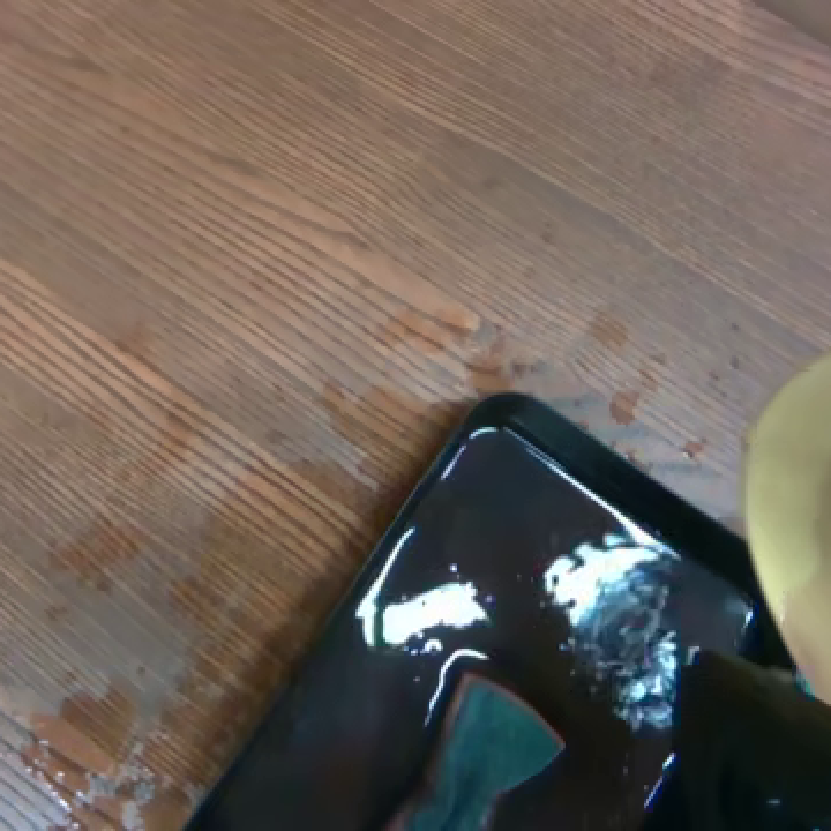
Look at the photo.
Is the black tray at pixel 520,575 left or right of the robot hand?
Right

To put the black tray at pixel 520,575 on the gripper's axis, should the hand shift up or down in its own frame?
Down

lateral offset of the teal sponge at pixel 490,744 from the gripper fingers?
3.3 in to the right

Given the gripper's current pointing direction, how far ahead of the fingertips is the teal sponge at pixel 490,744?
7.1 in

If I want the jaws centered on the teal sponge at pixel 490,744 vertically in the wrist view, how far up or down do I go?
8.8 in down

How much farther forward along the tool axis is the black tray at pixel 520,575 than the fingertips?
8.9 in

